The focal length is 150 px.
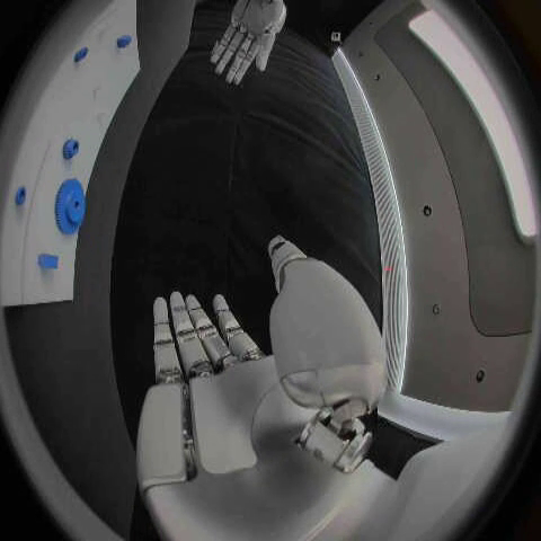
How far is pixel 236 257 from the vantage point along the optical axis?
0.61m

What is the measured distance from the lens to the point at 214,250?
1.946ft

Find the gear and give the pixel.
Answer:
(71, 205)

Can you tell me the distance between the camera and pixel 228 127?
2.264ft

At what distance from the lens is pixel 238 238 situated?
616 mm

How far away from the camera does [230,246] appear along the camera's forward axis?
1.998ft

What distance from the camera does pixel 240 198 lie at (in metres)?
0.65

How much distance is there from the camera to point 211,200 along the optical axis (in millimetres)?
612

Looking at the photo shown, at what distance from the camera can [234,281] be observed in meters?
0.59
